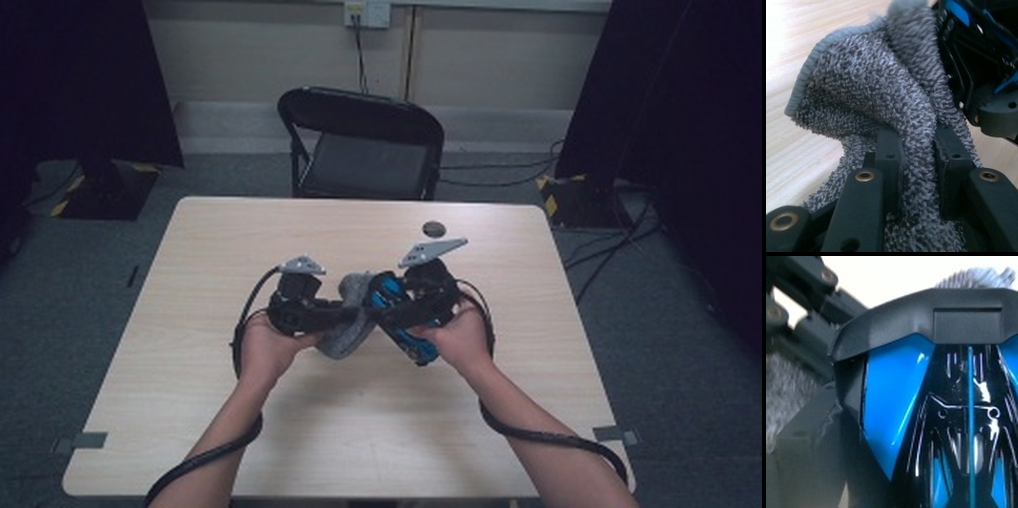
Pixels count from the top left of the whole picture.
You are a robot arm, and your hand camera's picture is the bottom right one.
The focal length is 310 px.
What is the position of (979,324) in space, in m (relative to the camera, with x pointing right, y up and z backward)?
(0.021, 0.014, -0.071)

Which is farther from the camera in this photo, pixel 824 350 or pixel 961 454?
pixel 824 350

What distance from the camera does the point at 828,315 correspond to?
0.14 m

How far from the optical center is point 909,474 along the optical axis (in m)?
0.07

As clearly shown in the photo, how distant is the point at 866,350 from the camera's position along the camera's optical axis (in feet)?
0.25

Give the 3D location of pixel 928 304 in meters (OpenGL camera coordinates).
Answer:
(0.009, 0.018, -0.073)

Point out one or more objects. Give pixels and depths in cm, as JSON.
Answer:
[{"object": "blue-and-black toy car", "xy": [971, 415], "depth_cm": 7.1}]

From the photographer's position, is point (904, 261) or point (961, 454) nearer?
point (961, 454)

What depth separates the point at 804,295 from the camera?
14.3 cm

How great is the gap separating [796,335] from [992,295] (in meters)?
0.07

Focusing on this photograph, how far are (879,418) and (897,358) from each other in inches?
0.57

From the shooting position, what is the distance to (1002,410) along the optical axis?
7.0cm

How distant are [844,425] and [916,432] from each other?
0.02 meters

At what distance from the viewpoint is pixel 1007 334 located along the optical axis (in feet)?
0.23

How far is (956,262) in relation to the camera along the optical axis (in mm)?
333

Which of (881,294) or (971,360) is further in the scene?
(881,294)

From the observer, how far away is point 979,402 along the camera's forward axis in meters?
0.07
